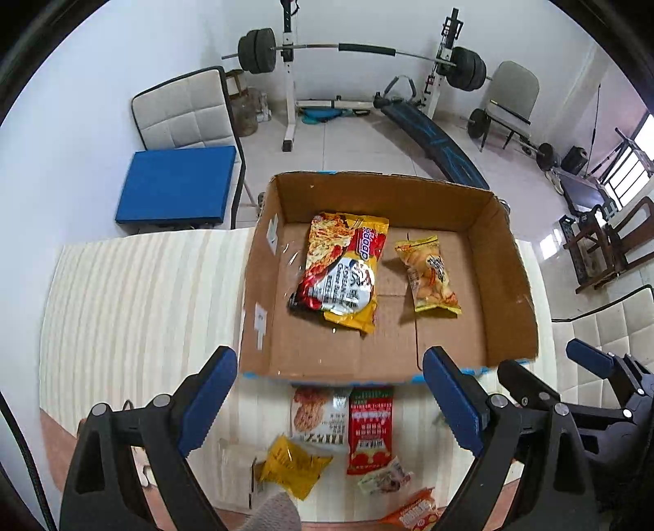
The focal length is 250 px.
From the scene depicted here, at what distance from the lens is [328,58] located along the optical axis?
1243 mm

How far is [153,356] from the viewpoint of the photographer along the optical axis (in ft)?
1.07

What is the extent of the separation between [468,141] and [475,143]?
0.07m

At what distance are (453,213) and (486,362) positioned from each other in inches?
9.40

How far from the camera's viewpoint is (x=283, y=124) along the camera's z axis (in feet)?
5.32

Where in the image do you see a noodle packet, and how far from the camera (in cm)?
[343,269], 33.5 cm

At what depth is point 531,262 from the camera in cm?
39.4

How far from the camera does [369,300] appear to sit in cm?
32.5

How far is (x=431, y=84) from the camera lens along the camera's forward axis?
1214 millimetres

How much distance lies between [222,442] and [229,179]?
0.76 meters

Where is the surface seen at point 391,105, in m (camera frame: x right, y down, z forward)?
(0.452, -1.163, 1.398)

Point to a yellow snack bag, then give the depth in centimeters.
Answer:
(427, 273), 33.5 centimeters

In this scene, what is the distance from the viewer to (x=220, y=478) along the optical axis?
25.7 cm

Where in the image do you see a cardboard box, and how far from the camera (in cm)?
(261, 326), 30.0 cm

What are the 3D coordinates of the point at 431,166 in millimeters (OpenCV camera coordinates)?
(697, -718, 1455)

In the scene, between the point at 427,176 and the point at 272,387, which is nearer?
the point at 272,387

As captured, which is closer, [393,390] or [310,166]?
[393,390]

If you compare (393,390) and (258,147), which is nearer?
(393,390)

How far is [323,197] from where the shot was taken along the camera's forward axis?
0.35 m

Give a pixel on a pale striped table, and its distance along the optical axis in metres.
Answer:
(135, 310), 0.356 metres

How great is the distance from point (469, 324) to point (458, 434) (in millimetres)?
323
